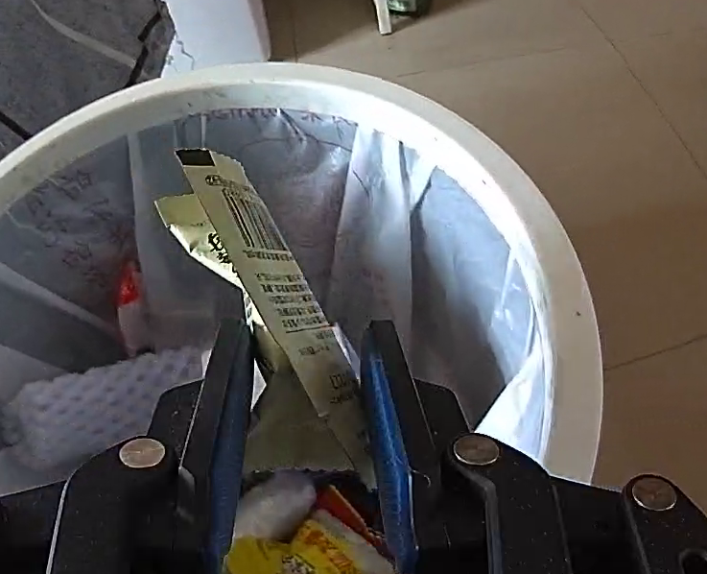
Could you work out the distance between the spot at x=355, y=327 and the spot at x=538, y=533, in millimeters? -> 219 millimeters
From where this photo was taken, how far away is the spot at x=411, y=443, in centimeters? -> 8.7 centimeters
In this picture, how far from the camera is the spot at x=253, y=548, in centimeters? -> 19.6 centimeters
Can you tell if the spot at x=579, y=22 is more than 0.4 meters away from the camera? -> Yep
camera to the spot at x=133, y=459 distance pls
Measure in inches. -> 3.1 inches
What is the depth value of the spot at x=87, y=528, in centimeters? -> 6.5 centimeters
